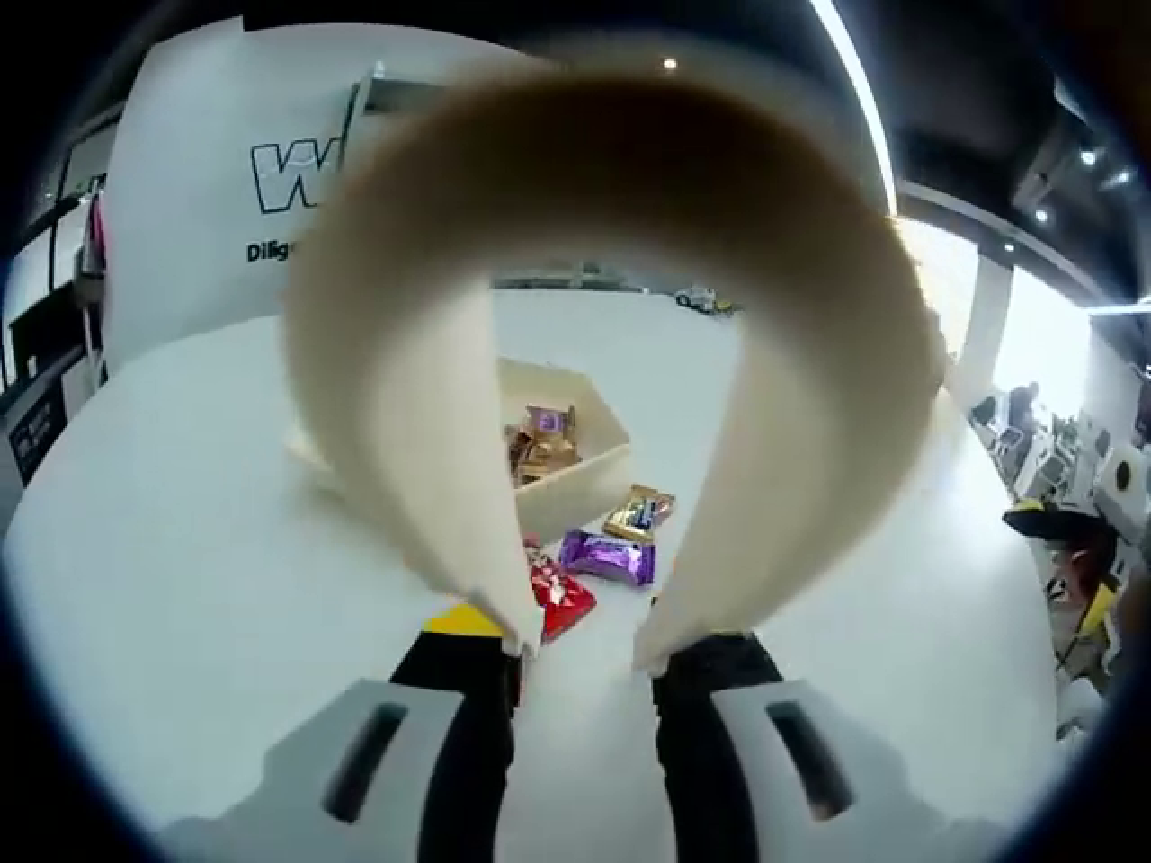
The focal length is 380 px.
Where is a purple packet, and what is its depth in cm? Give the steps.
Location: (614, 558)
Edges: (562, 547), (653, 567)
Apparent span = √((653 - 562)² + (567 - 547)²) = 93 px
Physical span ≈ 4.3 cm
Distance = focal length · physical span / apparent span = 380 · 4.3 / 93 = 17.6 cm
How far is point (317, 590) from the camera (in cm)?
12.8
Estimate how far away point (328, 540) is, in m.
0.15
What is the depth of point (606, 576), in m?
0.17
